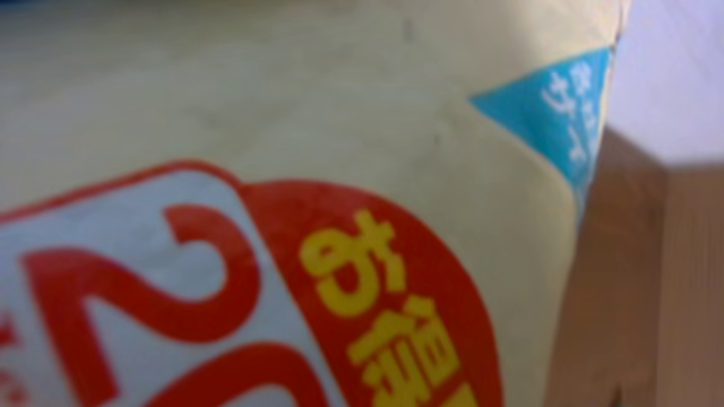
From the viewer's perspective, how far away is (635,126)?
44.6cm

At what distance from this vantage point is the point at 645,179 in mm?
553

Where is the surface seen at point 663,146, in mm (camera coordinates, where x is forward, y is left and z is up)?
(491, -412, 75)

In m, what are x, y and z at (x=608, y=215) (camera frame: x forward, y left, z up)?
(0.472, -0.323, -0.018)

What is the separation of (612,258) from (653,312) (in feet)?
0.587

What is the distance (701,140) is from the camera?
1.516ft

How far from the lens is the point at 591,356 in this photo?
0.443 m

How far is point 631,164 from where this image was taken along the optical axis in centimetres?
52.0

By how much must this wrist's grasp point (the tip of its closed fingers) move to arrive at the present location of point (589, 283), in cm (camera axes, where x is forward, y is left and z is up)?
(34.7, -28.1, -6.4)

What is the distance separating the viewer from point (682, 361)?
54.4 cm

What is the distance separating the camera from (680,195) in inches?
22.43

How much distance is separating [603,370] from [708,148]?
0.323 meters

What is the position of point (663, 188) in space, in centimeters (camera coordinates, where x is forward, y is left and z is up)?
(58.8, -49.3, 2.2)

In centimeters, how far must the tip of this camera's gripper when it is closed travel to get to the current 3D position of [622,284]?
54.9

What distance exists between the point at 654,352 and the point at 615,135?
1.170ft

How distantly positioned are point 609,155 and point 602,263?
14.2 cm

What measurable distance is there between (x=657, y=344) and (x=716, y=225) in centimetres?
19.9

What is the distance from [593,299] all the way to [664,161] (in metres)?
0.272

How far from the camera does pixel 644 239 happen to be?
544 mm

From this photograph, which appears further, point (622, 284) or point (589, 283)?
point (622, 284)

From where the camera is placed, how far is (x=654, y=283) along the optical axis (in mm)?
568
